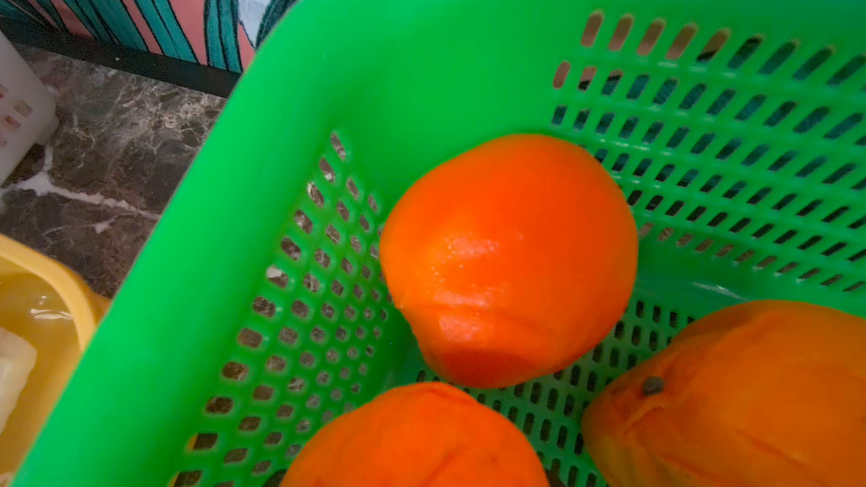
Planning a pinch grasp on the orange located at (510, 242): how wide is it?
Around 2.6 inches.

